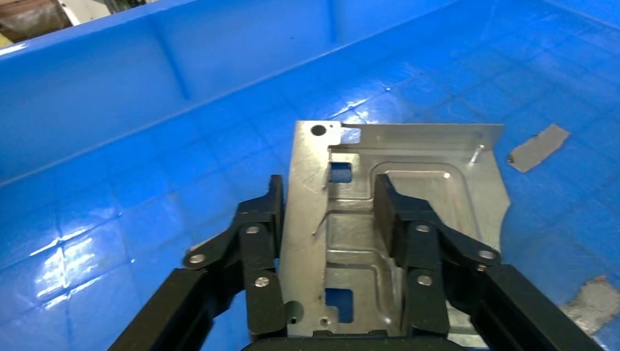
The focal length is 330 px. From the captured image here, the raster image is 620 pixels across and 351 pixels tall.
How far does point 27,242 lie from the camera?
7.31 inches

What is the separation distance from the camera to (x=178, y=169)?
21.4 cm

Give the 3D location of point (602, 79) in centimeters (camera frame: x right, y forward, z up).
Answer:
(21.8, 24.7, 7.2)

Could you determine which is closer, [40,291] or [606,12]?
[40,291]

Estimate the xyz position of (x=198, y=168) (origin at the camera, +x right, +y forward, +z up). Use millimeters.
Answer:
(-72, 214, 5)

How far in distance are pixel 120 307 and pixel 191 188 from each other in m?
0.074

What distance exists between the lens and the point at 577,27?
0.951 ft

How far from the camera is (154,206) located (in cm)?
19.7

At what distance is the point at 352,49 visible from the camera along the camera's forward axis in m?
0.284

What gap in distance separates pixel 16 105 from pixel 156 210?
9.6cm

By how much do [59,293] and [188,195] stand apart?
0.264 ft

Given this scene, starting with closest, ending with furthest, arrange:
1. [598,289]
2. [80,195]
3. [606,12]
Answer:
[598,289] → [80,195] → [606,12]

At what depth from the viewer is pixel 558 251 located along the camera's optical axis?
6.60 inches

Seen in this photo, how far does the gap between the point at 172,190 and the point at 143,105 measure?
68 mm

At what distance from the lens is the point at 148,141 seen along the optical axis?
230mm

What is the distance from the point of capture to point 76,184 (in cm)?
20.9

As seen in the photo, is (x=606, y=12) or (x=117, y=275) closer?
(x=117, y=275)

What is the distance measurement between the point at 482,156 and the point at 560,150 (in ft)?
0.195

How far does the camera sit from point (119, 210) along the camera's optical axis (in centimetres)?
19.7

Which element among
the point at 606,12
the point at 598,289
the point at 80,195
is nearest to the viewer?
the point at 598,289

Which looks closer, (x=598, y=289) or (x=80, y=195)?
(x=598, y=289)

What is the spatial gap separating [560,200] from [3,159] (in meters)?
0.332

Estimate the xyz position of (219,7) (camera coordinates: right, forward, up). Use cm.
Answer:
(-5.7, 20.7, 10.6)
